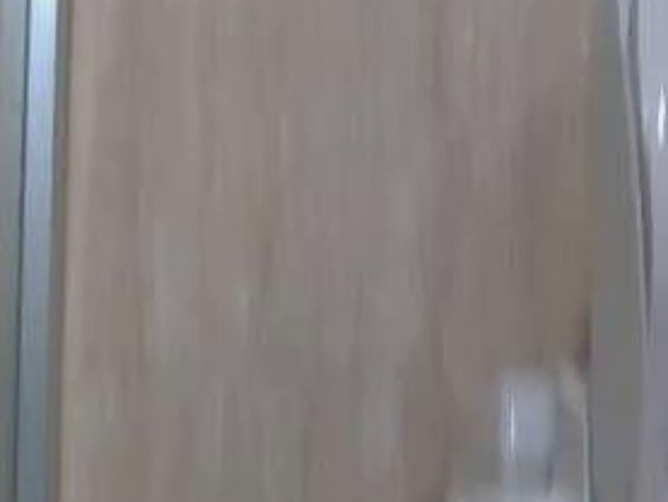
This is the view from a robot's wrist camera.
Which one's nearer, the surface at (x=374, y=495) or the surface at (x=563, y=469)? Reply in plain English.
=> Of the surface at (x=374, y=495) and the surface at (x=563, y=469), the camera is closer to the surface at (x=563, y=469).
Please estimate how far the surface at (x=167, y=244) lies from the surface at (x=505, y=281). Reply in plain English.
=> In the real scene, the surface at (x=167, y=244) and the surface at (x=505, y=281) are separated by 31.0 centimetres, point to point.
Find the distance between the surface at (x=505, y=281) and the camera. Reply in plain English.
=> From the lens, the surface at (x=505, y=281) is about 74.6 centimetres away.
